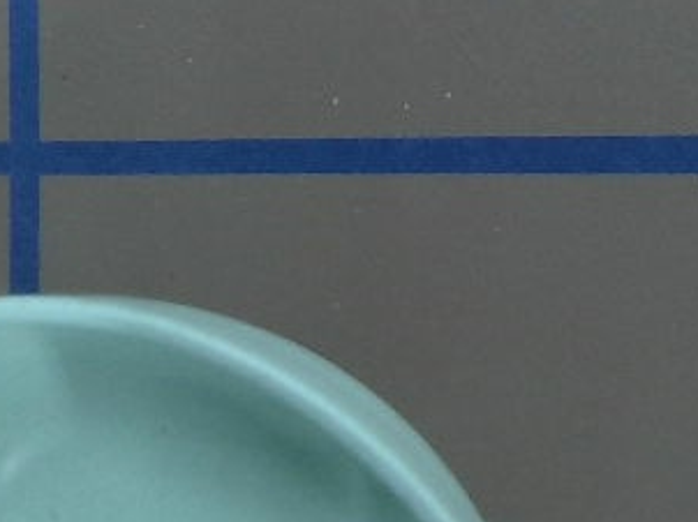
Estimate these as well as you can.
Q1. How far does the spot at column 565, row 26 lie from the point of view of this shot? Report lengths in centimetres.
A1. 28.2 cm

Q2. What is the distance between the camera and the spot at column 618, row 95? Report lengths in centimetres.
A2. 27.8 cm

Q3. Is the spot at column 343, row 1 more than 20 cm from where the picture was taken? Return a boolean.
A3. True

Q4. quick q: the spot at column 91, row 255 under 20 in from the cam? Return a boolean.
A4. True

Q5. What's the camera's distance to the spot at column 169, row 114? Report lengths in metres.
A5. 0.319 m

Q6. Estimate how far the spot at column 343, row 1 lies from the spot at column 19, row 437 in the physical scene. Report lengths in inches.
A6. 6.1 in

